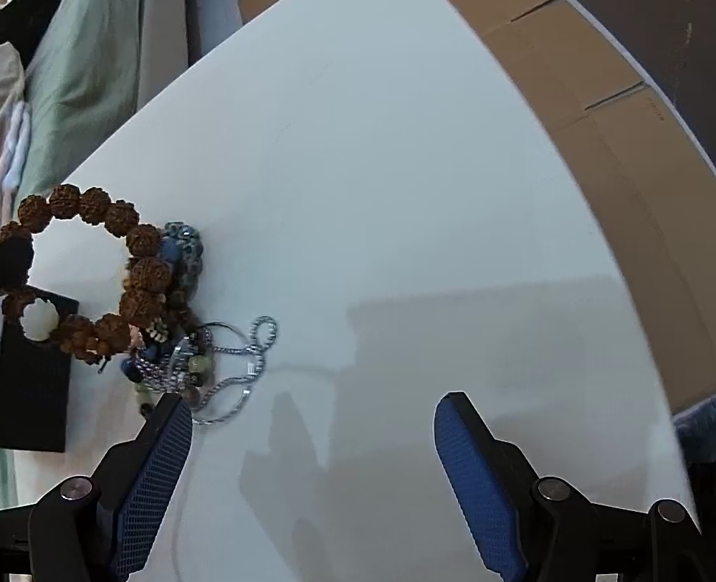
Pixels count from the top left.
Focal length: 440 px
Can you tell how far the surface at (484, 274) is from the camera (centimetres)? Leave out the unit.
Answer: 15.4
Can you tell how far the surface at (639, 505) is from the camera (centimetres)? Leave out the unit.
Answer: 10.7
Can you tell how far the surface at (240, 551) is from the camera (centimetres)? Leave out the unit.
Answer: 16.8
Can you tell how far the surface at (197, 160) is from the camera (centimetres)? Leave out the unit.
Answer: 25.2
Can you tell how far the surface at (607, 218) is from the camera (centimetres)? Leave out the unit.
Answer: 54.6
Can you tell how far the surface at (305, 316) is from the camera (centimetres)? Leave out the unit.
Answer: 18.7
